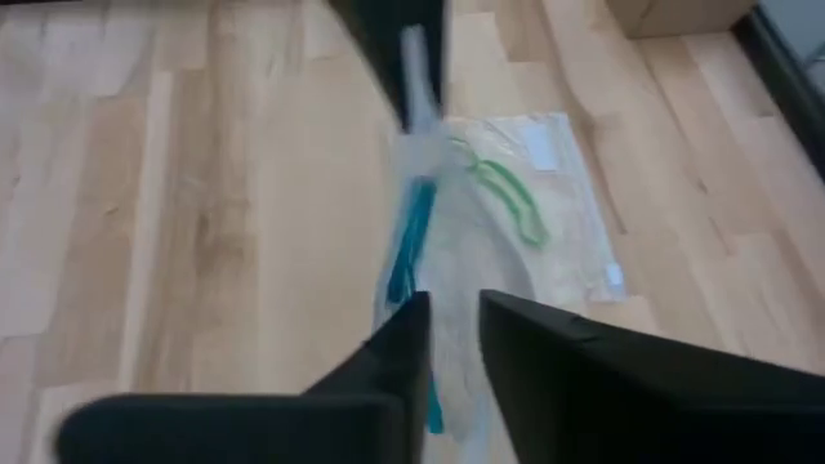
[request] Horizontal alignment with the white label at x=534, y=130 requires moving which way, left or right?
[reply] Right.
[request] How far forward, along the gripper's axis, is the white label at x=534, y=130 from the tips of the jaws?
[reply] 25.8 centimeters.
